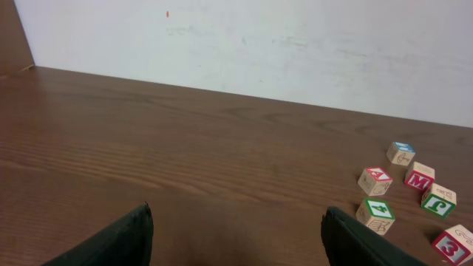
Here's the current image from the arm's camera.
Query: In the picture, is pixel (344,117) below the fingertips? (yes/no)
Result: no
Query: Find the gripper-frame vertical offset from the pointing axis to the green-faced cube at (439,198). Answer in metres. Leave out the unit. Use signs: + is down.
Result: 0.153
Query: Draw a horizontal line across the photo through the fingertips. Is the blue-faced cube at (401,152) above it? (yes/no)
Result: yes
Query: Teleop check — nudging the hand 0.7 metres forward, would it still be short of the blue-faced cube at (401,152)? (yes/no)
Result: no
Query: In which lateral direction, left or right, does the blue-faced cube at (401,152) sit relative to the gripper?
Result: right
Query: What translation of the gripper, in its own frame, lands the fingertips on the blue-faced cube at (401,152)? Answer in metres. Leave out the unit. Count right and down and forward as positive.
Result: [0.288, 0.143, 0.292]
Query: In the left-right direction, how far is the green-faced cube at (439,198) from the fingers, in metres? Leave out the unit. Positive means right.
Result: 0.279
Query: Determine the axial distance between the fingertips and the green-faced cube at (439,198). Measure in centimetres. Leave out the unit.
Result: 18.6
